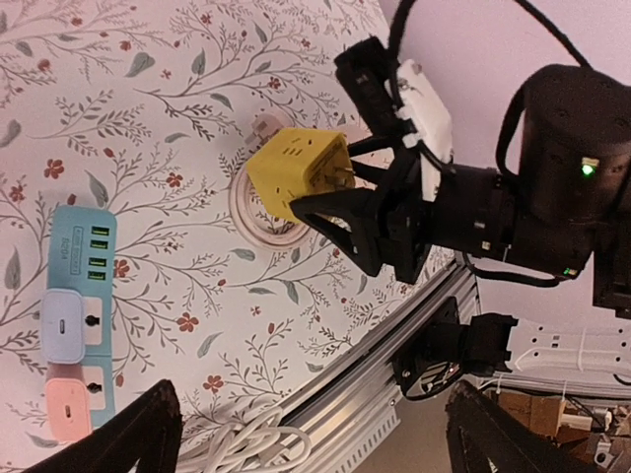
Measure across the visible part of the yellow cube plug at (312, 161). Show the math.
True size ≈ 8.1 cm
Endpoints: (259, 195), (345, 141)
Size in pixels = sqrt((345 - 259)^2 + (195 - 141)^2) = 102 px
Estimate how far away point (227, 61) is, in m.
0.31
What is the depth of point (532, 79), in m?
0.12
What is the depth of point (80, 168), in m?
0.22
